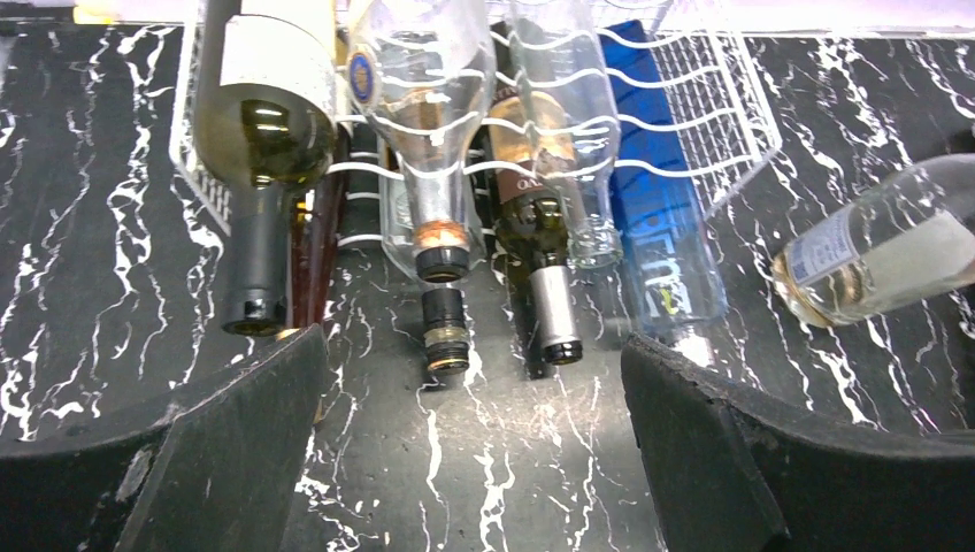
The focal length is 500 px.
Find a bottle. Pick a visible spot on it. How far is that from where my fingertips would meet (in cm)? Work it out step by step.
Where the fingertips would meet: pixel (470, 340), depth: about 14.9 cm
Bottle: pixel (884, 255), depth: about 35.7 cm
Ahead = object depth - fingertip depth = 35.7 - 14.9 = 20.8 cm
Right of the fingertips: about 29.8 cm
Down from the fingertips: about -3.6 cm
Total distance = sqrt(ahead^2 + right^2 + down^2) = sqrt(20.8^2 + 29.8^2 + (-3.6)^2) = 36.5 cm
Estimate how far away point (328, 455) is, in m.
0.353
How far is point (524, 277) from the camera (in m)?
0.425
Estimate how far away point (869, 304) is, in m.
0.388
